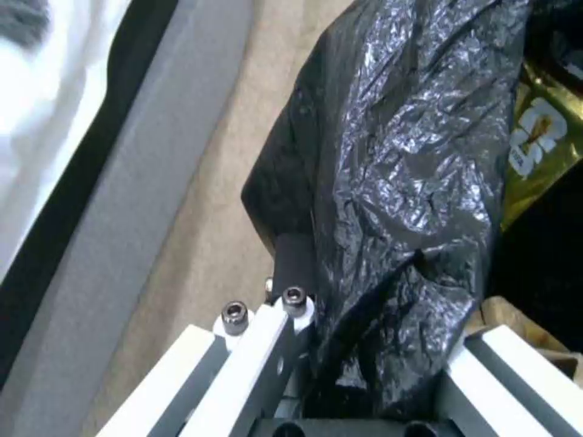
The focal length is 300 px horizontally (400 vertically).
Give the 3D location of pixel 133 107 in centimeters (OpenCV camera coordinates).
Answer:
(-22.6, -12.0, 41.7)

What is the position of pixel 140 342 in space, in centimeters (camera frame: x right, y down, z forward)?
(-25.2, 15.0, 48.7)

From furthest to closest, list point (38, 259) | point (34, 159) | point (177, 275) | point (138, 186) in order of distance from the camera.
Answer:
point (177, 275), point (138, 186), point (38, 259), point (34, 159)

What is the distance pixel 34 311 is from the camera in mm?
315

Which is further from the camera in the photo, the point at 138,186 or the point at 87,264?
the point at 138,186

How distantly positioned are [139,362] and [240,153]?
0.33m

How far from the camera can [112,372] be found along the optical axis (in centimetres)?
47.4

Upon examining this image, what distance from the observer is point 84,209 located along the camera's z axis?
363 mm

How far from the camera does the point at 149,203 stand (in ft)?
1.57

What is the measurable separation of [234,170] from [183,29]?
203 mm

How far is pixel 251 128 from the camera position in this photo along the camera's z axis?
0.63 m

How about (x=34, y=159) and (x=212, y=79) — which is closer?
(x=34, y=159)

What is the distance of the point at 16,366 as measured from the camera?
325 mm

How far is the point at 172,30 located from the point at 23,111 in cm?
30.0

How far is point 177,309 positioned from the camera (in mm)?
501

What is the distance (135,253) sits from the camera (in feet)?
1.55

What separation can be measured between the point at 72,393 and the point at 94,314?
0.09m
